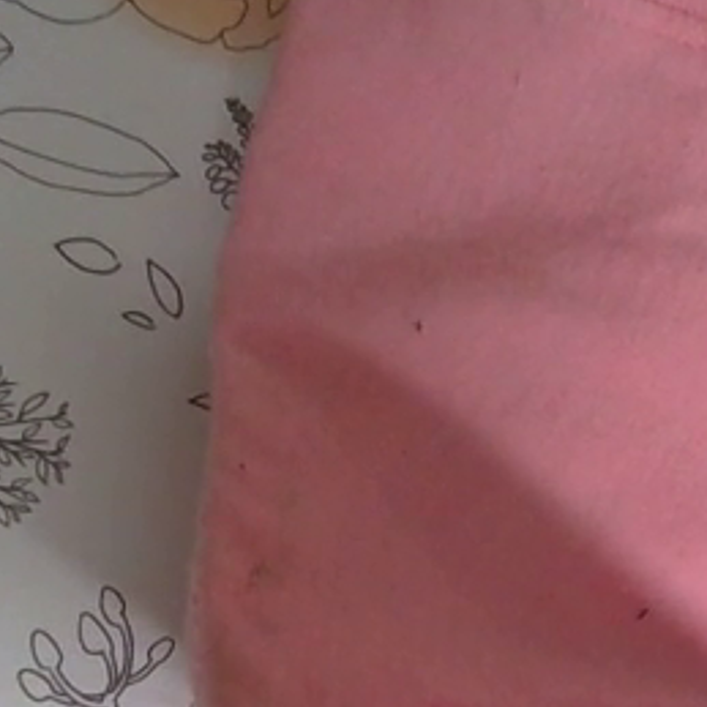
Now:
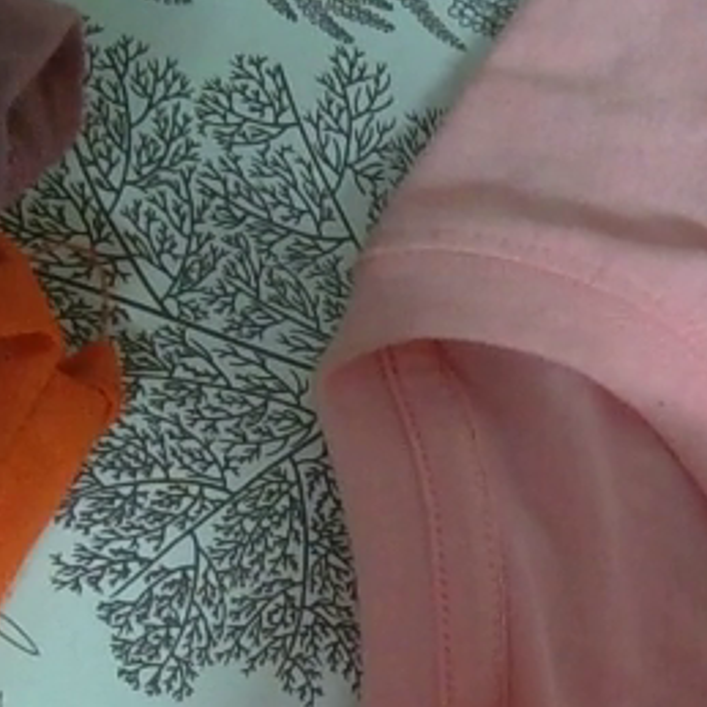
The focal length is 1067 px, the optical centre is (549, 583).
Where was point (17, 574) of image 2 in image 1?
out of view
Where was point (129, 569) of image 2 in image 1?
out of view
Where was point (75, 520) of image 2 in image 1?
out of view
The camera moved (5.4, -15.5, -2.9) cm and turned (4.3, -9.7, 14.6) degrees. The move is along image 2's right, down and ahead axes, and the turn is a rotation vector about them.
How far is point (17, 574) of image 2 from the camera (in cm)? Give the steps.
Match in image 1: out of view, so can't triangulate
Estimated depth ≈ 16.2 cm
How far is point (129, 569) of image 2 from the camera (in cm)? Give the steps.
Match in image 1: out of view, so can't triangulate
Estimated depth ≈ 16.6 cm
